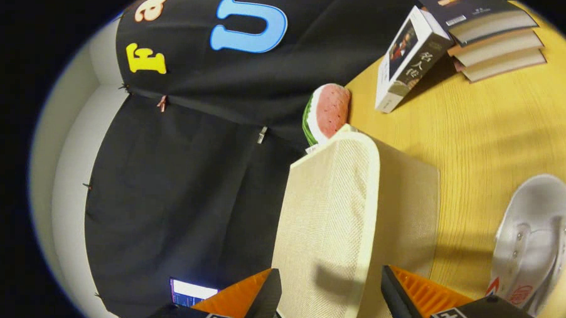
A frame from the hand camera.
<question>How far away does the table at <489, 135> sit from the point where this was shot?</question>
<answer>~16.9 cm</answer>
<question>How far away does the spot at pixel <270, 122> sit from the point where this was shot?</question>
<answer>~116.9 cm</answer>
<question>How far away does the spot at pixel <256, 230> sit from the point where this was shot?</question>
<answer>~109.6 cm</answer>
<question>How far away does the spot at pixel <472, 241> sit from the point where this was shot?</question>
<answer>~14.8 cm</answer>
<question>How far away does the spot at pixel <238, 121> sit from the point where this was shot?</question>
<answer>~125.0 cm</answer>
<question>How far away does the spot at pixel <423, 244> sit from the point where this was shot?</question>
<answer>~18.7 cm</answer>
